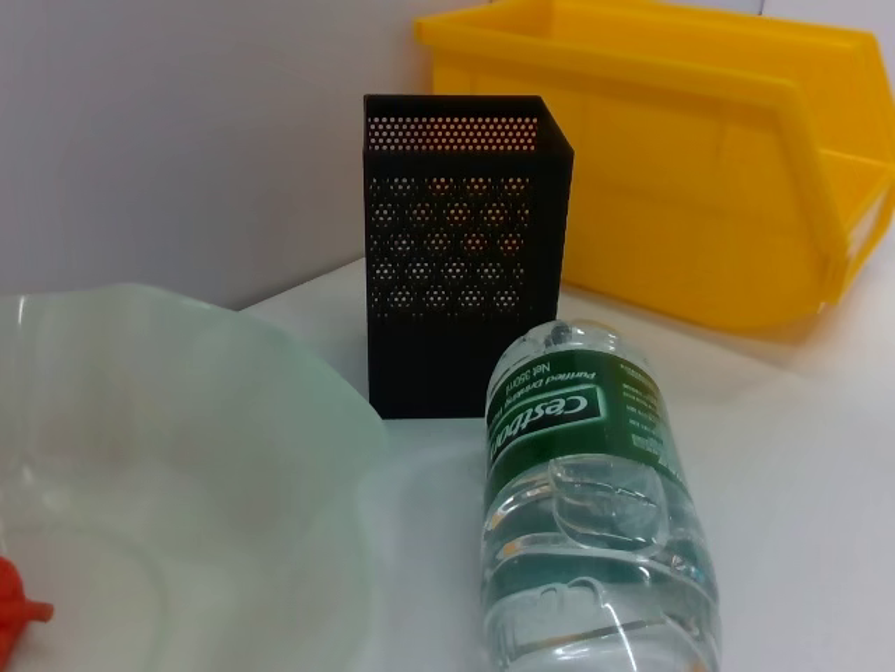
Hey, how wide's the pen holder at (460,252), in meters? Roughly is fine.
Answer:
Somewhere near 0.07 m.
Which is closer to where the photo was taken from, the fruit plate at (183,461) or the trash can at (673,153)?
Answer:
The fruit plate is closer to the camera.
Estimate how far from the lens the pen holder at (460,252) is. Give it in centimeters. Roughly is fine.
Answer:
About 30 cm from the camera.
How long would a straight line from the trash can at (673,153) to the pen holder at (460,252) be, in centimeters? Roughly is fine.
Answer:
About 13 cm.
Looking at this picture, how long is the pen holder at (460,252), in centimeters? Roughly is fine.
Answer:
Looks like 13 cm.
